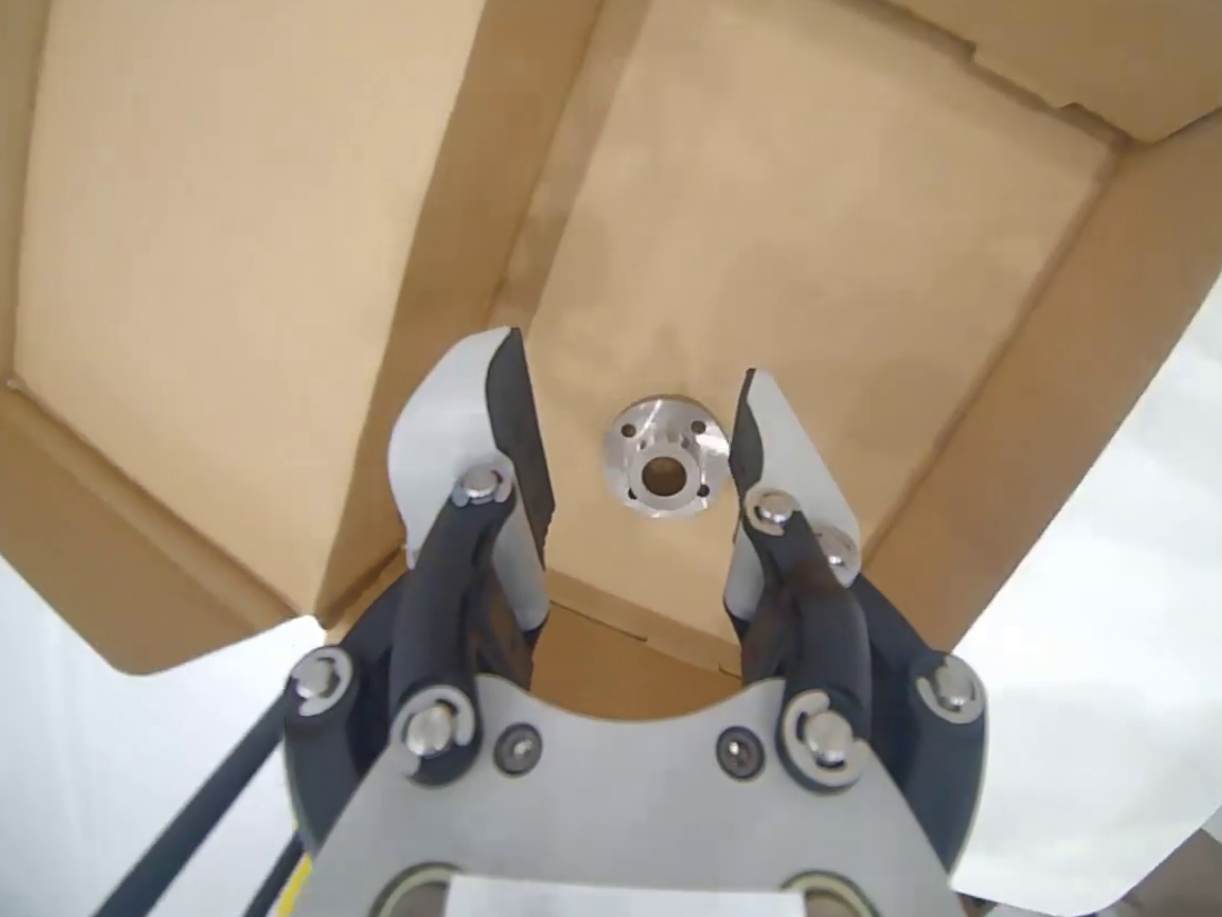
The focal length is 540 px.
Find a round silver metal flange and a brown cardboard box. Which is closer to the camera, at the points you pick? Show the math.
Round silver metal flange: at (663, 452), depth ~ 22.3 cm
Brown cardboard box: at (875, 98), depth ~ 19.1 cm
Depths: 19.1 < 22.3
Closer to the camera: brown cardboard box
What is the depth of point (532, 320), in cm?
22.3
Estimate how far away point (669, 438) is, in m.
0.224
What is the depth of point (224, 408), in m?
0.189
